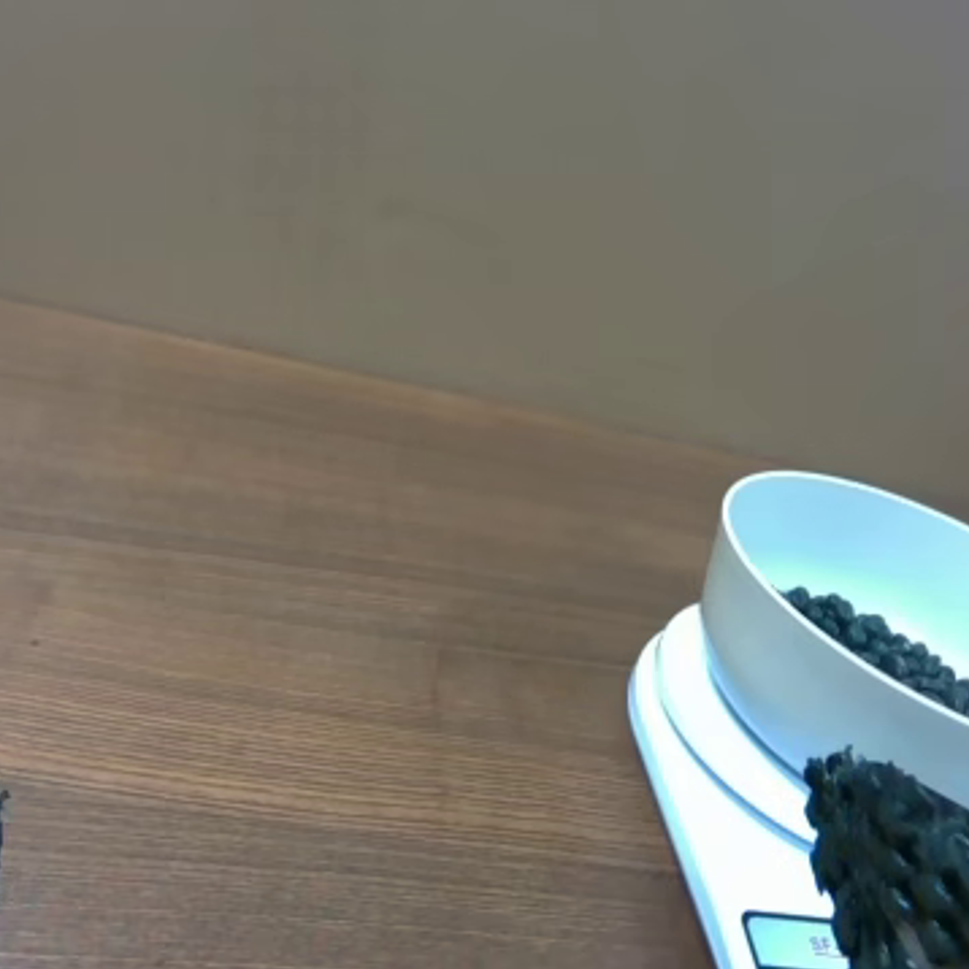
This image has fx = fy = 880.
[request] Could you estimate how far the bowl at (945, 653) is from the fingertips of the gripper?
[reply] 377 mm
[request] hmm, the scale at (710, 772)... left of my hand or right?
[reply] right
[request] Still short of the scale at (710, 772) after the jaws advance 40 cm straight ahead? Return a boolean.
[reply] false
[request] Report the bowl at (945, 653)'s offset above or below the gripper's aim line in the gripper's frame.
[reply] 165 mm down
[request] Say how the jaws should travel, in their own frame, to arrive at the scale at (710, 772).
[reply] 104 mm to the right, 163 mm down, 173 mm forward
